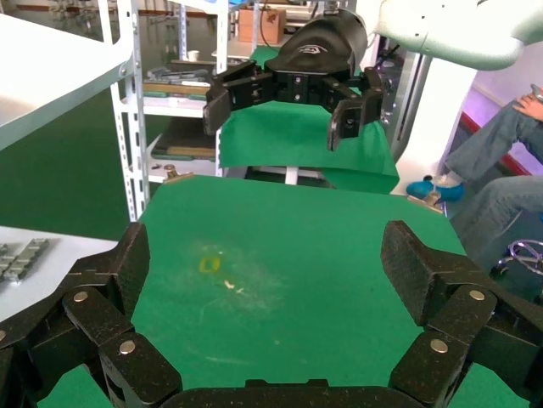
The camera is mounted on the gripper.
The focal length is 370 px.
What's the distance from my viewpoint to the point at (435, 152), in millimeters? About 1872 mm.
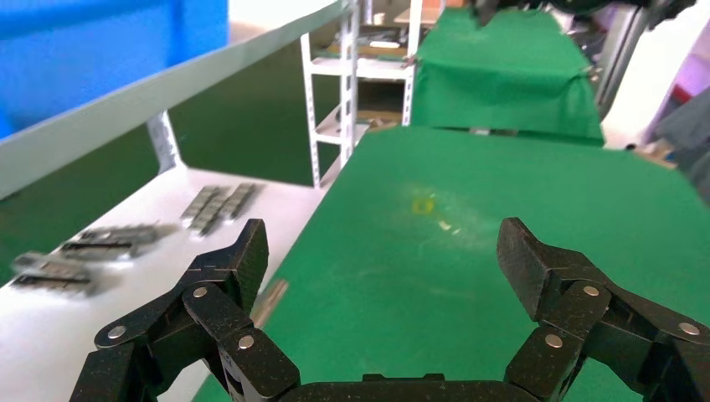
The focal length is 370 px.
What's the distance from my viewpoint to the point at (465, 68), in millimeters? About 1221 mm.
